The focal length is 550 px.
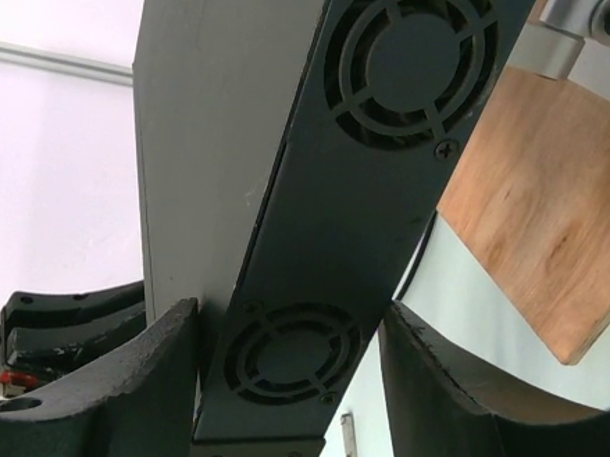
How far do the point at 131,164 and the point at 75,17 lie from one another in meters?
0.290

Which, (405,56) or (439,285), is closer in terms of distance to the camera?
(405,56)

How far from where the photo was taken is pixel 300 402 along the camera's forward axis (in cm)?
15.7

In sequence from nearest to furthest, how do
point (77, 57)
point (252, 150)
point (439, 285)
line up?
point (252, 150)
point (439, 285)
point (77, 57)

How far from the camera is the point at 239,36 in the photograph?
154 mm

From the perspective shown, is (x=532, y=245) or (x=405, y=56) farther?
(x=532, y=245)

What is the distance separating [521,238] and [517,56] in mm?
158

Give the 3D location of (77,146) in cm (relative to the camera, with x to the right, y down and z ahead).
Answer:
(-43.2, -15.5, 101.6)

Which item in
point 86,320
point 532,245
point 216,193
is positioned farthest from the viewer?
point 532,245

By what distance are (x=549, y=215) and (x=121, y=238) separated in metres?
0.812

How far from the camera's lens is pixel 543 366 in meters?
0.427

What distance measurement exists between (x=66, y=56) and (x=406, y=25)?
1.041 meters

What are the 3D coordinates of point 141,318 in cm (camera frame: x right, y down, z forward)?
(-10.7, 5.9, 35.5)

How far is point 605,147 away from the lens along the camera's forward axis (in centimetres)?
38.7

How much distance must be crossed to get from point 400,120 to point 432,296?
0.481m

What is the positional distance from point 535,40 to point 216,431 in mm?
319

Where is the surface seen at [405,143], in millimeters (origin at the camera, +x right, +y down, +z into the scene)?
(22, -18, 117)

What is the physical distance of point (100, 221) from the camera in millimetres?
1019

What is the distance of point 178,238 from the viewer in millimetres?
193

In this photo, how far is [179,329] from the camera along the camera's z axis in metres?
0.128

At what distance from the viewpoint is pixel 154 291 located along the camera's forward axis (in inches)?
8.78

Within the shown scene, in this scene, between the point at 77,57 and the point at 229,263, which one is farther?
the point at 77,57

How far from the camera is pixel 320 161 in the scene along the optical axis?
0.377ft
